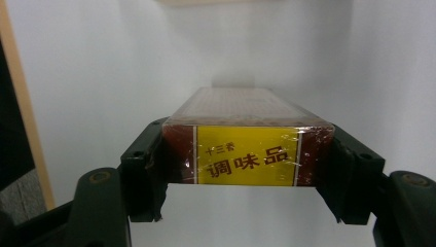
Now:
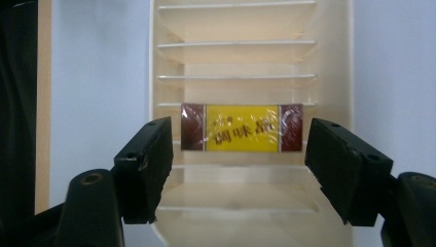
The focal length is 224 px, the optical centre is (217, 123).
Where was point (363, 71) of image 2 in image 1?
out of view
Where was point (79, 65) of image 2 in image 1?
out of view
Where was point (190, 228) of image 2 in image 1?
out of view
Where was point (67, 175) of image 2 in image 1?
out of view
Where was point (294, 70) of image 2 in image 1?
out of view
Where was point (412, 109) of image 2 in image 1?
out of view
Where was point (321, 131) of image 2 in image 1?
on the gripper
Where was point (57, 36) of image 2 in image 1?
out of view
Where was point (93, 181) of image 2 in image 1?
on the gripper
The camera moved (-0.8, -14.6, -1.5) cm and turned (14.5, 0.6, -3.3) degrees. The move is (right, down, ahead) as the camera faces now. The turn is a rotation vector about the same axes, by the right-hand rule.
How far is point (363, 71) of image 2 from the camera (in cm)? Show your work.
In image 1: out of view, so can't triangulate
Estimated depth ≈ 22.8 cm
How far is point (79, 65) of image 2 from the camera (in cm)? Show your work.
In image 1: out of view, so can't triangulate
Estimated depth ≈ 24.3 cm
